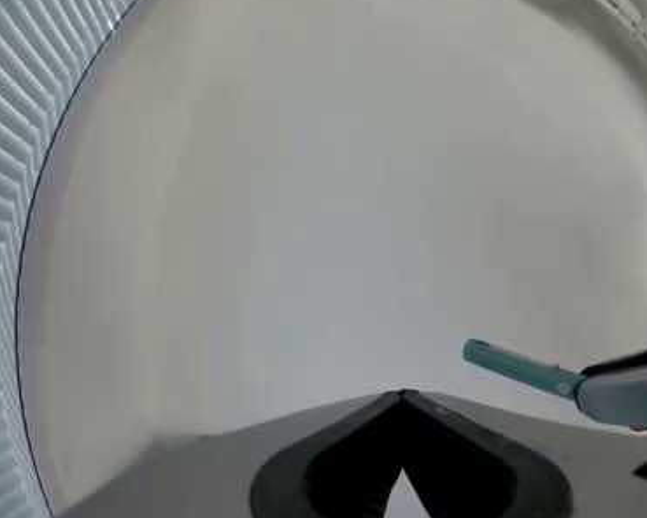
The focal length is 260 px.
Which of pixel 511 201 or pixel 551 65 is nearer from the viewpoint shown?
pixel 511 201

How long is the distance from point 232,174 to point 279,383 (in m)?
0.417

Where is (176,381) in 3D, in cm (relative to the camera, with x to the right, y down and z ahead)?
(-29.2, 22.9, 47.6)

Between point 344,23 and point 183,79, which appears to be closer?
point 183,79

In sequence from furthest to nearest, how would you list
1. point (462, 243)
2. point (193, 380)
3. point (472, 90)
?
point (472, 90) → point (462, 243) → point (193, 380)

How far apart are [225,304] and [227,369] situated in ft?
0.399

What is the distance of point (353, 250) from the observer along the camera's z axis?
0.527 metres

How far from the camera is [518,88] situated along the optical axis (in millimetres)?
636

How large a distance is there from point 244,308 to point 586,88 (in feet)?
5.102

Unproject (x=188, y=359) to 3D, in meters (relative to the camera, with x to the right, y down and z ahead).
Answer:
(-0.262, 0.184, 0.483)

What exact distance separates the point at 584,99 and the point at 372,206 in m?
1.133

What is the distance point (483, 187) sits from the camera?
22.29 inches

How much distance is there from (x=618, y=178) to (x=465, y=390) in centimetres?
106.4

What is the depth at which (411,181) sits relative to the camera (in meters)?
0.556

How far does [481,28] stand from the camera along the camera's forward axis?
0.674 m

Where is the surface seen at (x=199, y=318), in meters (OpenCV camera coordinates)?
(-0.237, 0.109, 0.494)

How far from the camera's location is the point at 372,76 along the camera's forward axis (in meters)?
0.595

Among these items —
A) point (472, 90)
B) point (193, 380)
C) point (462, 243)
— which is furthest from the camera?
point (472, 90)

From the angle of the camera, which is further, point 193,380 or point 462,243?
point 462,243

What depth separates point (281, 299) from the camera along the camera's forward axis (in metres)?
0.507

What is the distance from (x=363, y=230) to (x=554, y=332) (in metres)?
0.585

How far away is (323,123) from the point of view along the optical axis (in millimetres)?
565

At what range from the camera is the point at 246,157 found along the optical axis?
1.777ft
